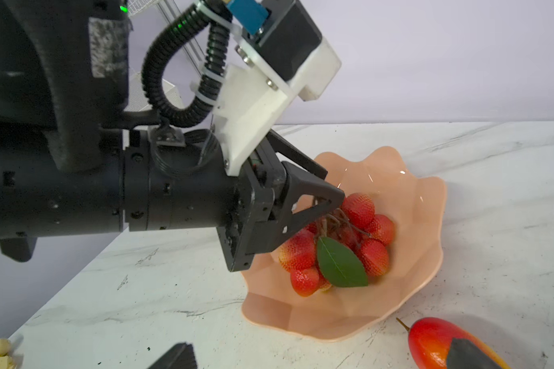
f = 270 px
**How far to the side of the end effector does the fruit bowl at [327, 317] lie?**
Right by 1.2cm.

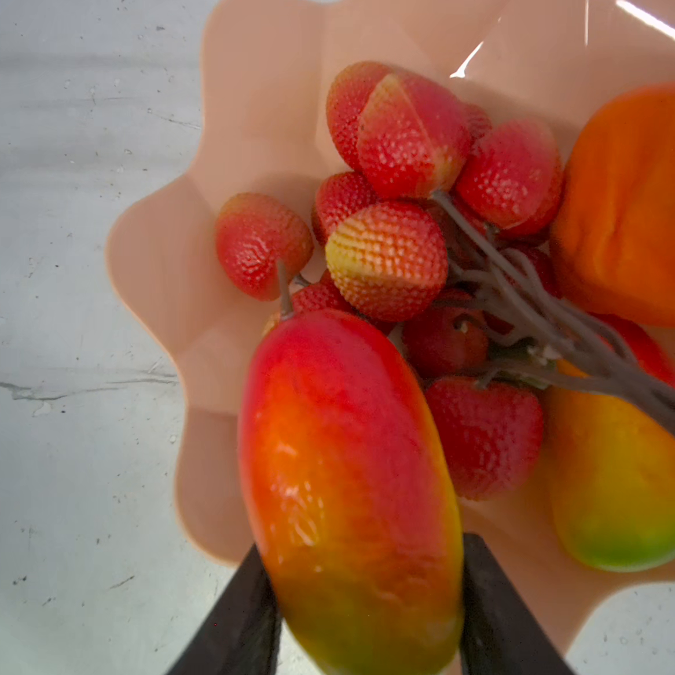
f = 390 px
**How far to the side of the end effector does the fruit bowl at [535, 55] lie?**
Right by 7.6cm.

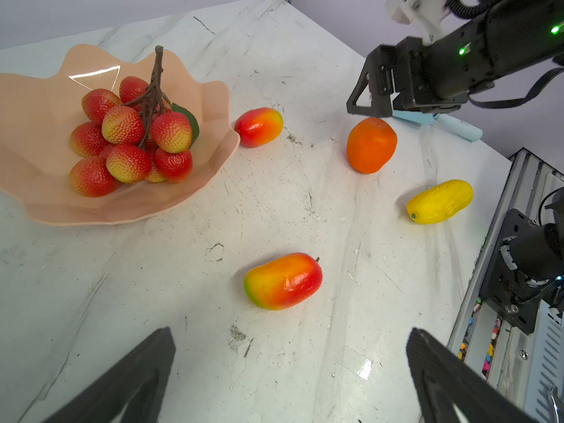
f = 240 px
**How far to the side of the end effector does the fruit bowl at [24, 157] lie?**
Left by 26.9cm.

